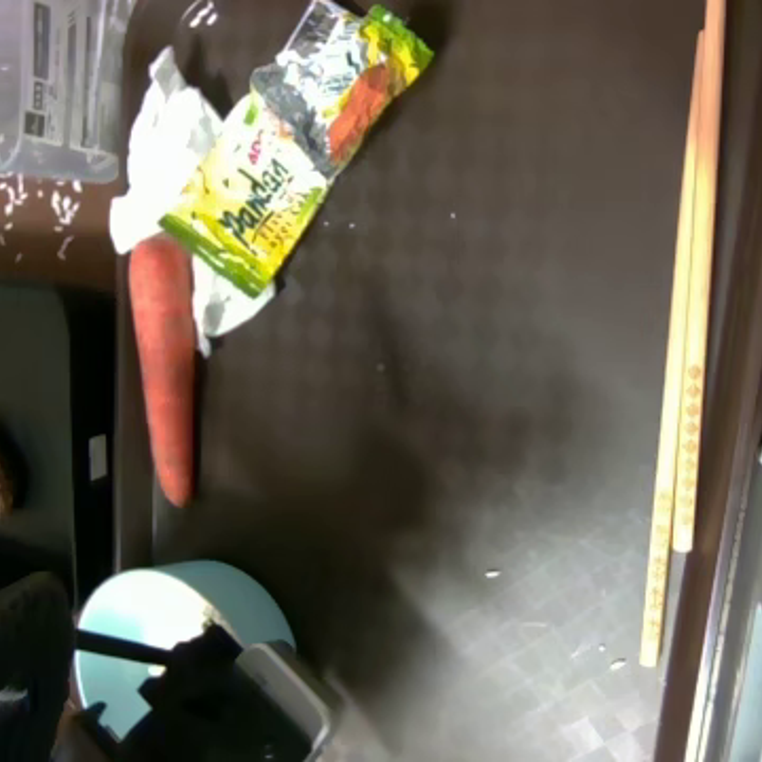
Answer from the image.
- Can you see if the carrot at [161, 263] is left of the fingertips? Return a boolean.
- true
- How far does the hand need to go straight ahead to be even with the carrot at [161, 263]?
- ~24.3cm
